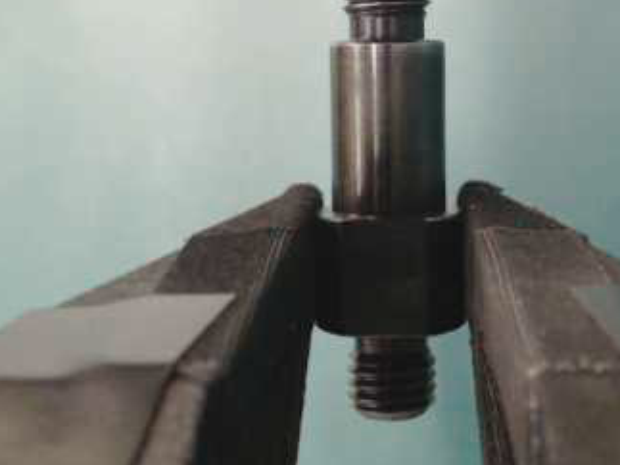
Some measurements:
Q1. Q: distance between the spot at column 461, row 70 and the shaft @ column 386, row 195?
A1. about 101mm

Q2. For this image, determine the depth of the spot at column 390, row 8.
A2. about 153mm

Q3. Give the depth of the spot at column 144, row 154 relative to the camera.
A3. about 262mm

